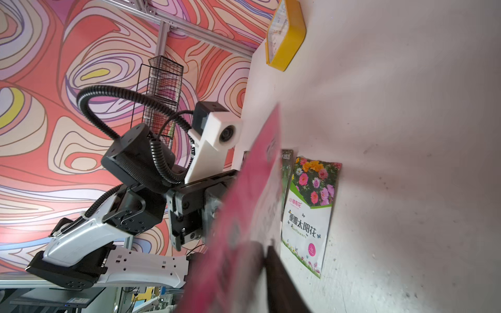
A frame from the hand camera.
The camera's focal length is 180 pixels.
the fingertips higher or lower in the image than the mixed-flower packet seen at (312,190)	lower
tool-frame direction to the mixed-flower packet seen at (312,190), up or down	down
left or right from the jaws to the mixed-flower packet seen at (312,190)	right
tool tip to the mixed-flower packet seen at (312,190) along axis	16.5 cm
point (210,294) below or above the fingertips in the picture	below
